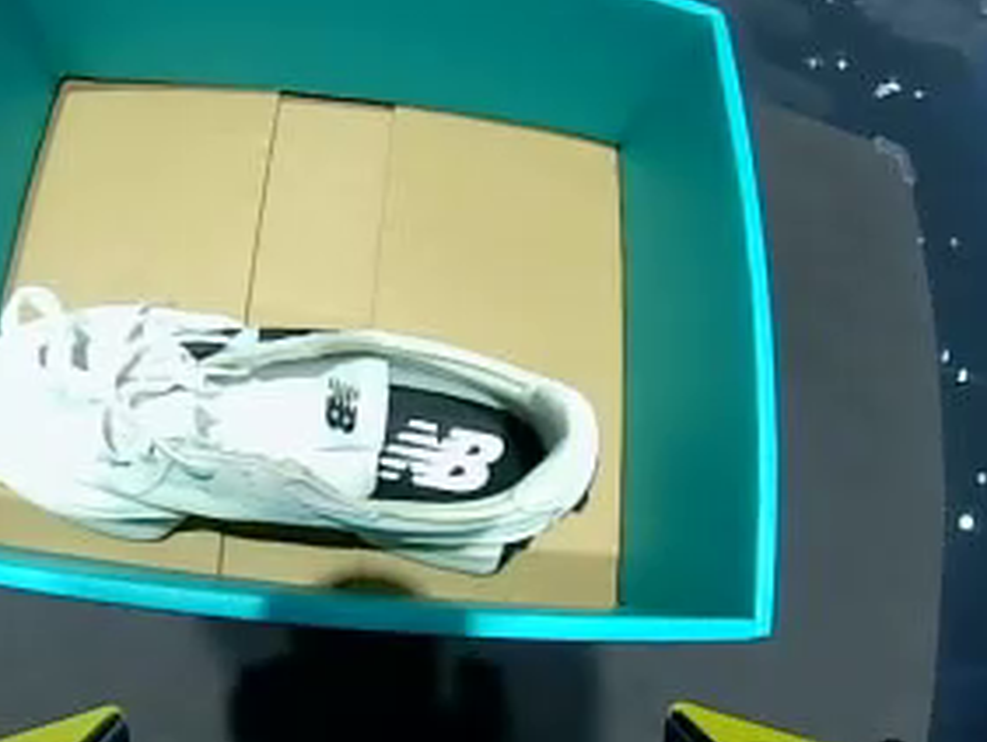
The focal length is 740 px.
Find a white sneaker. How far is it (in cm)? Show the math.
Pixel: (260, 439)
Edges: (261, 531), (286, 337)
Span in pixels = √((286 - 261)² + (531 - 337)²) = 196 px
Physical span ≈ 7.6 cm
Depth = focal length × physical span / span in pixels = 740 × 7.6 / 196 = 28.7 cm
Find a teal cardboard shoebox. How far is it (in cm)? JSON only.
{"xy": [316, 19], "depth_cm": 33.7}
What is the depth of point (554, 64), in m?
0.356
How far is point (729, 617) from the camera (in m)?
0.259
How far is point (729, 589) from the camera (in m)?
0.277
